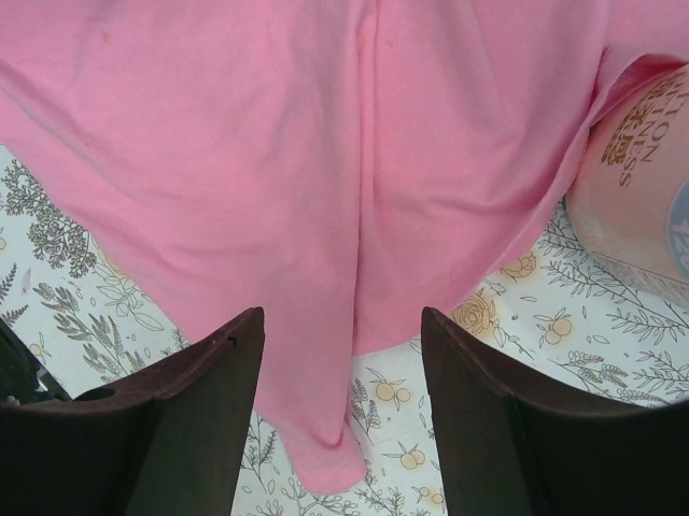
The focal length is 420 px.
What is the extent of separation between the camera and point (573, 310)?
23.1cm

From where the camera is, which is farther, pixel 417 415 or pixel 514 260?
pixel 417 415

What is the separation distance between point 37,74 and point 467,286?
0.905 ft

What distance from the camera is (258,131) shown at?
0.770ft

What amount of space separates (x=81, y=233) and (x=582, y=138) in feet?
0.935

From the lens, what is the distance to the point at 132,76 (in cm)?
23.9

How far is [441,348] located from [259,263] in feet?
0.495

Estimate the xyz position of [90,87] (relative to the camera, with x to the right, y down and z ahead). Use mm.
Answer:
(-148, -102, 243)

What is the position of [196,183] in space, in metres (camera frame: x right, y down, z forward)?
(-0.086, -0.046, 0.244)

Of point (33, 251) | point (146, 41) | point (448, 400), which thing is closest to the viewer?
point (448, 400)

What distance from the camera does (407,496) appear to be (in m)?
0.263

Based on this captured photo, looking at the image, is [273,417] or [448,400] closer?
[448,400]

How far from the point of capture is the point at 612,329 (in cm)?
23.0

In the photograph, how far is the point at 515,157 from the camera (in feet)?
0.711

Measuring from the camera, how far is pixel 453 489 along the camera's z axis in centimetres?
10.4

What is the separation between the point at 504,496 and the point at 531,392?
1.8cm

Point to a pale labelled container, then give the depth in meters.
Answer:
(635,161), 0.156 meters

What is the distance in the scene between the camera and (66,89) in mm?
245
